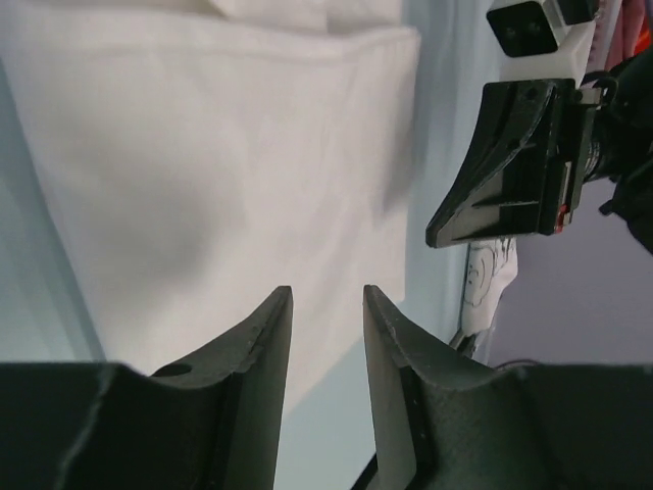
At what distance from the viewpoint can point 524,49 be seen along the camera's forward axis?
0.856 ft

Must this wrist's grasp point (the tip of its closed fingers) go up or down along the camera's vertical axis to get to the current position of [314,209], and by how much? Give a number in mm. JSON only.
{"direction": "up", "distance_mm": 39}

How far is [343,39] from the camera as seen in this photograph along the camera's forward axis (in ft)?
0.663

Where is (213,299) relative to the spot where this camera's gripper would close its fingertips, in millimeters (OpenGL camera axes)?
(-50, -5, -29)

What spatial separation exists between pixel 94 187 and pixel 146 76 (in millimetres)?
39

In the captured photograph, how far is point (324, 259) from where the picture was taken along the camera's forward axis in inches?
9.78

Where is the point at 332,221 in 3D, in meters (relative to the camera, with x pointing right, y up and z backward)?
(0.001, 0.016, -0.242)

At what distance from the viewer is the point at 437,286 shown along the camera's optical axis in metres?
0.485

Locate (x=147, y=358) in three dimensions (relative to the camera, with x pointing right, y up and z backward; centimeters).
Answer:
(-7.3, -4.4, -15.8)

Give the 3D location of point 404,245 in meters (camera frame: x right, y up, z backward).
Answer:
(0.067, 0.003, -0.361)

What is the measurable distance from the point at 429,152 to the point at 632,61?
0.158 metres

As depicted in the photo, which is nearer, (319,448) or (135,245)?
(135,245)

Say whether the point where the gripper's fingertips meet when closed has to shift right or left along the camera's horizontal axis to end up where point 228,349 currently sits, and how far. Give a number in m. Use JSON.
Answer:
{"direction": "left", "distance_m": 0.020}

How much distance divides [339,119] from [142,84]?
0.371 feet

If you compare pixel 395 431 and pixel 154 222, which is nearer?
pixel 395 431

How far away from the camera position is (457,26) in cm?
34.1

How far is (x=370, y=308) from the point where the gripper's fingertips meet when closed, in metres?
0.026

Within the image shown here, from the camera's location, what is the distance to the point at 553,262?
2.597 ft

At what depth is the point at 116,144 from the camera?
12.4cm

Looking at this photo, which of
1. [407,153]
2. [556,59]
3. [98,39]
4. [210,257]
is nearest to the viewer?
[98,39]

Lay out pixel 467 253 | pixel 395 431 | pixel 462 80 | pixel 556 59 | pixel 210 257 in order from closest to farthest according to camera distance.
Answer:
pixel 395 431 < pixel 210 257 < pixel 556 59 < pixel 462 80 < pixel 467 253

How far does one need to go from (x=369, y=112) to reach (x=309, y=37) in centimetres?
7.1

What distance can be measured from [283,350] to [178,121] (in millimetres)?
86

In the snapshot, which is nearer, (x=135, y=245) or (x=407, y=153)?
(x=135, y=245)

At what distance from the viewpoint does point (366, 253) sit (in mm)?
298

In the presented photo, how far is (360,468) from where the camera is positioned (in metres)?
0.425

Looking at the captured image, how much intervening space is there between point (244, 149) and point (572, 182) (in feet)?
0.699
